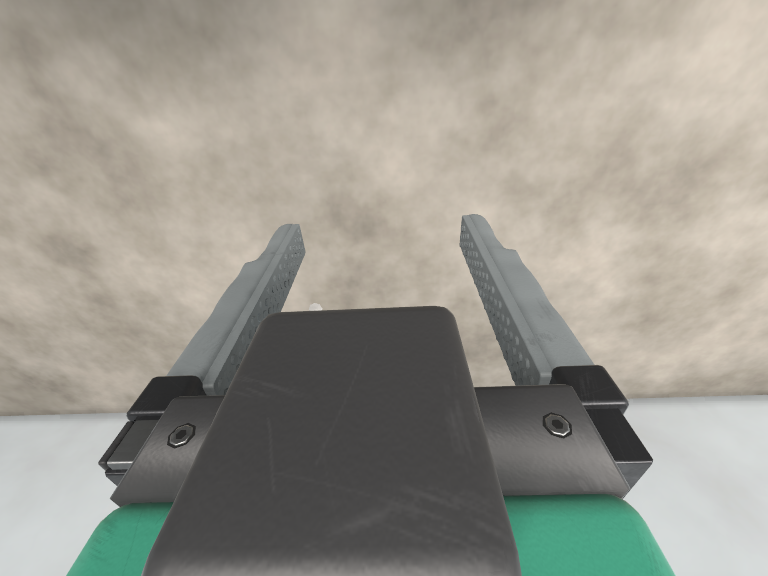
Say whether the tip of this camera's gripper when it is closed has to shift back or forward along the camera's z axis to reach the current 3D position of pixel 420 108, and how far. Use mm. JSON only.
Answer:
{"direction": "forward", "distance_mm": 428}

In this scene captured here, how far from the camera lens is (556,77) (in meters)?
0.566

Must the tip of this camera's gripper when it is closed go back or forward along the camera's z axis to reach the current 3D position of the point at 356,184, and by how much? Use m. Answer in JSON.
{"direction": "forward", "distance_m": 0.510}

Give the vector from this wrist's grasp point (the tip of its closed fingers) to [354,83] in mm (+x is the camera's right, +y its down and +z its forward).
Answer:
(-51, -335, 406)

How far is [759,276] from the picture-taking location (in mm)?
801

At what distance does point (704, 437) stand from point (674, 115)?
948 millimetres

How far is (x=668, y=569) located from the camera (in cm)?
4.0

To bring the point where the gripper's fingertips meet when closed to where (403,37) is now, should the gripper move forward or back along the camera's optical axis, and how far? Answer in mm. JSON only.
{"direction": "forward", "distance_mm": 369}

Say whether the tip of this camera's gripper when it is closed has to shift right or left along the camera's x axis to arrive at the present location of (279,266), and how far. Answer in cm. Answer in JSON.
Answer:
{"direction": "left", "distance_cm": 4.1}

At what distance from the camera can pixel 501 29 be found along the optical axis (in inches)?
20.80

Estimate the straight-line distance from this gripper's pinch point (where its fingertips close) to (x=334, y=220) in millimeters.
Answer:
580

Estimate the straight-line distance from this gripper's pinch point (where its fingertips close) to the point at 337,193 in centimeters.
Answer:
55.8

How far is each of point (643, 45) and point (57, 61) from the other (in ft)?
3.273

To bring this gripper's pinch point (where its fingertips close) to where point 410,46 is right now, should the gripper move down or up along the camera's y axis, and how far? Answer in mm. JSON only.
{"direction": "up", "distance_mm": 378}

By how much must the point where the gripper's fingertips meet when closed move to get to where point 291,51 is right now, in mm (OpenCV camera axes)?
(-155, -373, 380)

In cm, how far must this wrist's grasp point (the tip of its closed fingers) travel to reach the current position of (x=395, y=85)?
52.7

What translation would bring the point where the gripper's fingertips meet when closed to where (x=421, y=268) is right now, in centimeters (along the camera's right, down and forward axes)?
(9.4, -2.0, 62.7)

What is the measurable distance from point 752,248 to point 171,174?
4.310ft

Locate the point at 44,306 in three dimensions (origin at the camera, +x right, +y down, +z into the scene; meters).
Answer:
(-0.917, 0.050, 0.871)

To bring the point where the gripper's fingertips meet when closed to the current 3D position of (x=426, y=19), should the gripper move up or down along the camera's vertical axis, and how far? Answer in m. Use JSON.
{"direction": "up", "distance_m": 0.407}
